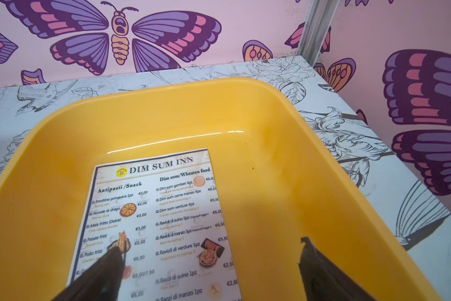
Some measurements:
Would someone who claims the pale Special Menu lies left of the image centre be mistaken?
Answer:
No.
Suppose the image is cut down the middle and the two halves trade places. Would the pale Special Menu then sit in the left-hand half?
Answer:
No.
